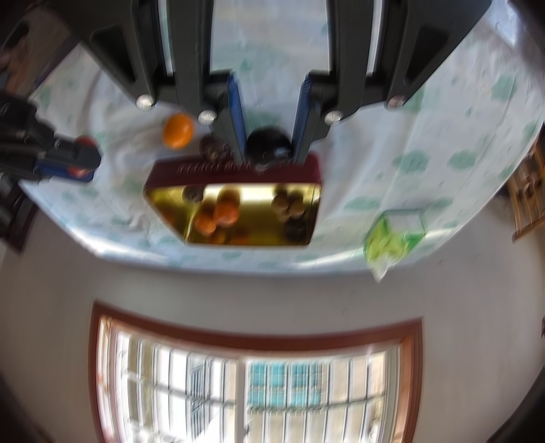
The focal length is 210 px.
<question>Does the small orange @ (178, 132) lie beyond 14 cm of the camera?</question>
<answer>Yes</answer>
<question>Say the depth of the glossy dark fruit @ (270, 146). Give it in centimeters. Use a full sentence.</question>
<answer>By my estimate, the glossy dark fruit @ (270, 146) is 11.0 cm from the camera.</answer>
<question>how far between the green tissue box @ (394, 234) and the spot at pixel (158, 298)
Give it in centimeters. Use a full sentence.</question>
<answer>The real-world distance between the green tissue box @ (394, 234) and the spot at pixel (158, 298) is approximately 88.3 cm.</answer>
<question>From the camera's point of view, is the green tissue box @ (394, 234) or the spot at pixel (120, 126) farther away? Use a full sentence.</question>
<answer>Of the spot at pixel (120, 126) and the green tissue box @ (394, 234), the one with the larger depth is the green tissue box @ (394, 234).</answer>
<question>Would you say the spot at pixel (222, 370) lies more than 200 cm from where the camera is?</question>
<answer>No</answer>
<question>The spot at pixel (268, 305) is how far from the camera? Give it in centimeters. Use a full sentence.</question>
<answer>The spot at pixel (268, 305) sits 73.9 cm from the camera.</answer>
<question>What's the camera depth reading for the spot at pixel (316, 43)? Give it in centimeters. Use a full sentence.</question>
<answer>The camera depth at the spot at pixel (316, 43) is 13.6 cm.</answer>
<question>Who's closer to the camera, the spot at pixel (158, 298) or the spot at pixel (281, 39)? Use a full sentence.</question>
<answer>Between the spot at pixel (158, 298) and the spot at pixel (281, 39), the one that comes first in depth is the spot at pixel (281, 39).</answer>
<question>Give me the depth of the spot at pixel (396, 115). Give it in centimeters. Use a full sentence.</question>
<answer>The depth of the spot at pixel (396, 115) is 18.7 cm.</answer>
